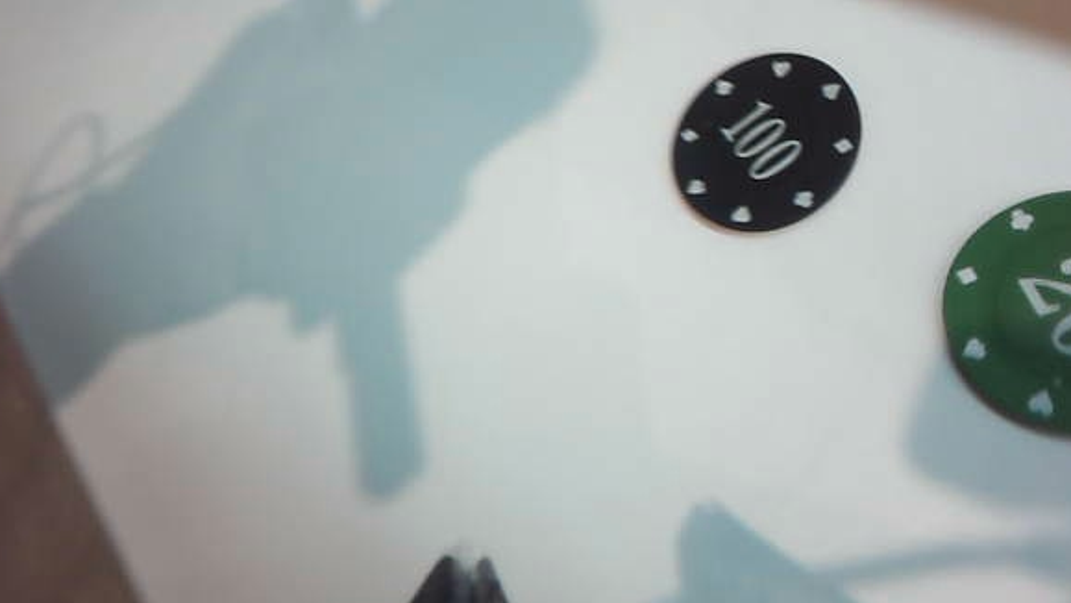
the black chip located at (x=768, y=141) width (real) (m): 0.04
the black chip located at (x=768, y=141) depth from viewpoint (m): 0.17
